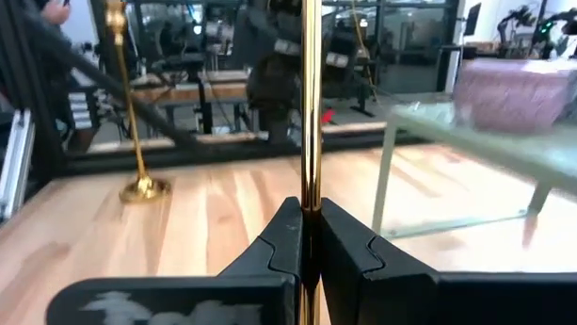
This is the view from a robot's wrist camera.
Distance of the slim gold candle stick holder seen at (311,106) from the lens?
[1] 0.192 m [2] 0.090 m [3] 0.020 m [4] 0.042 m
2
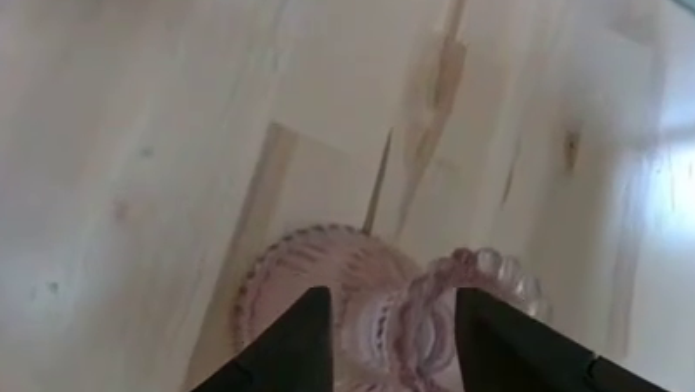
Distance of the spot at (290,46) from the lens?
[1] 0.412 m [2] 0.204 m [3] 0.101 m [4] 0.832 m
2
